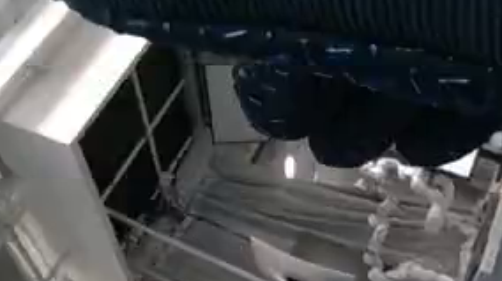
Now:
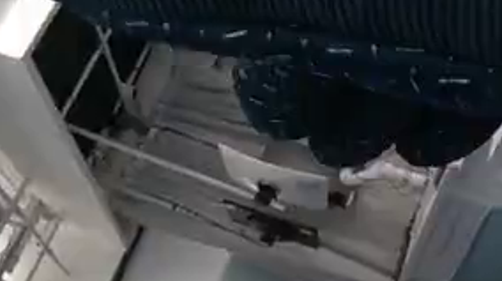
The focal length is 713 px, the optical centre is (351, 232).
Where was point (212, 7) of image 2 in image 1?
on the gripper
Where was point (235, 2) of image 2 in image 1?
on the gripper
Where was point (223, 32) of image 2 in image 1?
on the gripper
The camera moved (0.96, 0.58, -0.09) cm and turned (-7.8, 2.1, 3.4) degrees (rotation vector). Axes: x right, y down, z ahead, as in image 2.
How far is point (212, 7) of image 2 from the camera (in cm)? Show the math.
In image 1: it moves with the camera, so can't triangulate
Estimated depth ≈ 8.3 cm
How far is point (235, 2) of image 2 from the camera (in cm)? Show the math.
In image 1: it moves with the camera, so can't triangulate
Estimated depth ≈ 8.1 cm
